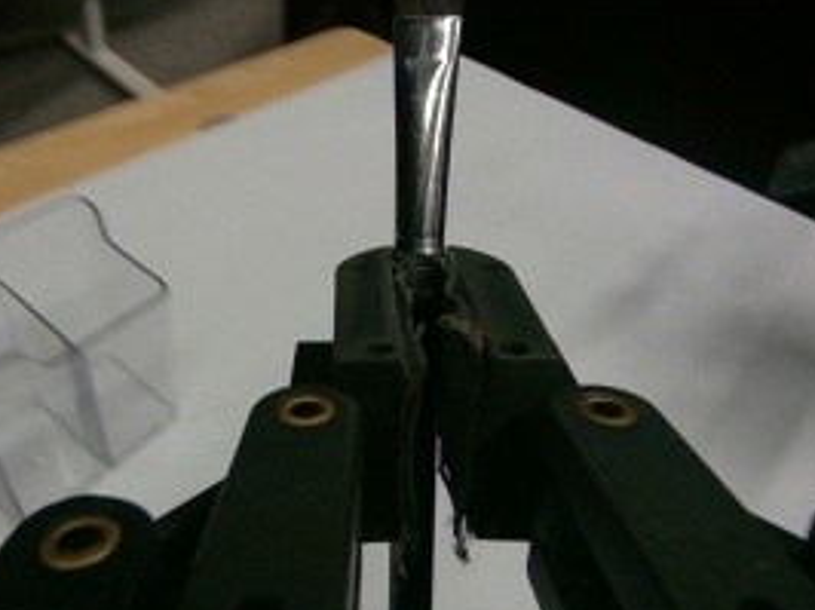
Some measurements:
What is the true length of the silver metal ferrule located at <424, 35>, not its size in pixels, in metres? approx. 0.033 m
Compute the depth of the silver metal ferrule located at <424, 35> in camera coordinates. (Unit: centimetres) approx. 9.0 cm
